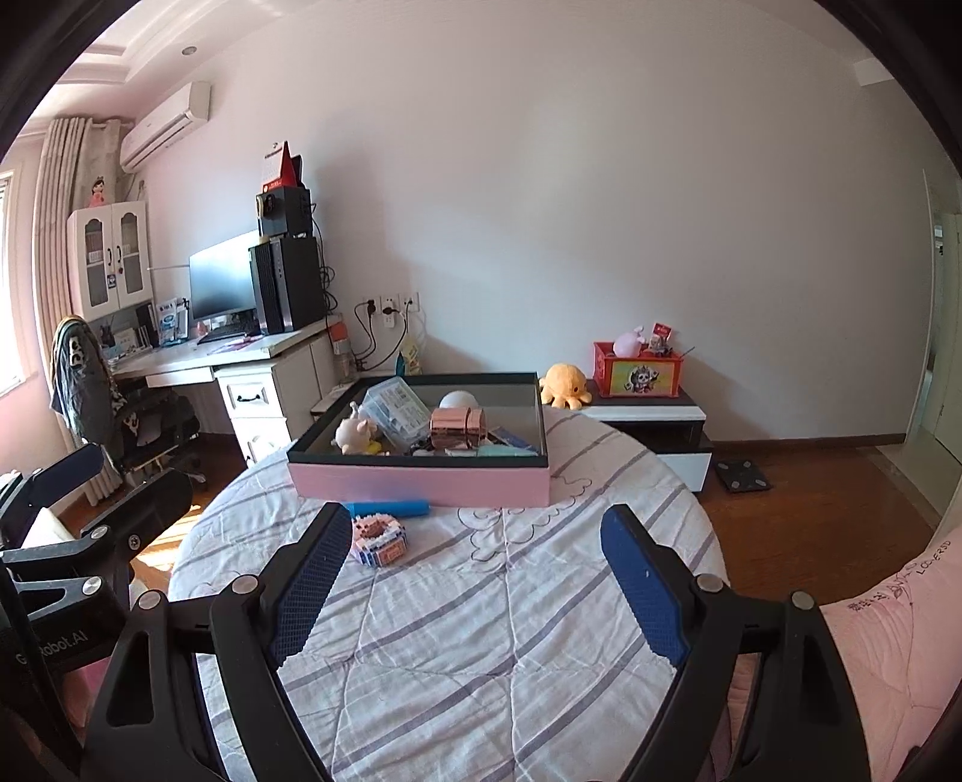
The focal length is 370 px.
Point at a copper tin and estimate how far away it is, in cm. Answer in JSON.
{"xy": [456, 427], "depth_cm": 38.8}
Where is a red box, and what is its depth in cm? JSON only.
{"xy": [646, 376], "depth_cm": 126.9}
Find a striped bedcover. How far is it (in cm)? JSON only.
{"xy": [492, 655], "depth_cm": 20.7}
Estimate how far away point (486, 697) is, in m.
0.18
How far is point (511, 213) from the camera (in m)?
1.29
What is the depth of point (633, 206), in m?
1.20
